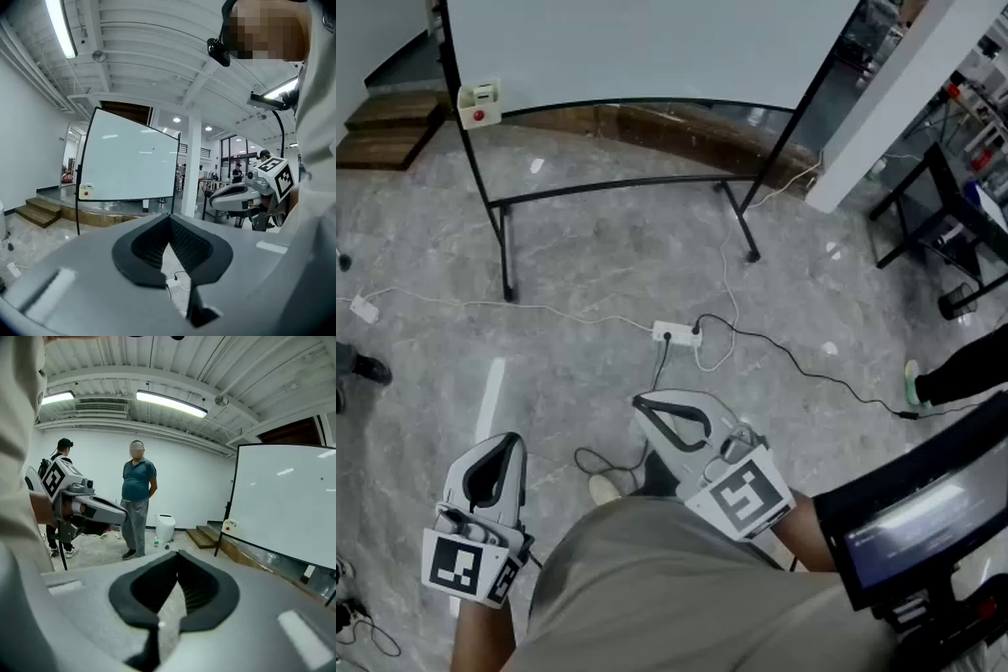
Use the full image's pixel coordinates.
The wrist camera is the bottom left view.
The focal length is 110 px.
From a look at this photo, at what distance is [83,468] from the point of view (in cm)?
246.3

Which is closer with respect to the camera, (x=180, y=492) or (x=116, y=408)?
(x=116, y=408)

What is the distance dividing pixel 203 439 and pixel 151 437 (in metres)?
1.393

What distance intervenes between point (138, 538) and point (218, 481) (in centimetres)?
278.9

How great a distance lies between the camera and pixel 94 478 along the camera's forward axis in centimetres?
254.6

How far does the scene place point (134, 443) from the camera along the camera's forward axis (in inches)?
46.94

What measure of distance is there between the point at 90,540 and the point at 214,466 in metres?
3.764

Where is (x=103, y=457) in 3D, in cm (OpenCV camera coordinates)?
(-176.6, -122.4, 252.8)

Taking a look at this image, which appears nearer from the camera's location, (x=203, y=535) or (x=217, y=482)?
(x=203, y=535)

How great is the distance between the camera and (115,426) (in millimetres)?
2171

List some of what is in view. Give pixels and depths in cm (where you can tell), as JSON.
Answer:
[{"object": "person", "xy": [138, 505], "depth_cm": 137.8}, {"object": "whiteboard", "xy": [297, 505]}, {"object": "eraser", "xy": [232, 526], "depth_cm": 89.8}]

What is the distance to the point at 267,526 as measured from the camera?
63.2cm

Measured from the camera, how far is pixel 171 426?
236.5 centimetres

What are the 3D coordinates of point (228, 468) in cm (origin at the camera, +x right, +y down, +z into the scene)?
(196.8, -116.9, 305.1)

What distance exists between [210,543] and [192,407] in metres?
2.772

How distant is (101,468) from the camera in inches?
100.39

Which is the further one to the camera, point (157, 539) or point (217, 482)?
point (217, 482)

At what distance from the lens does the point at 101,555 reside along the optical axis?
1593mm
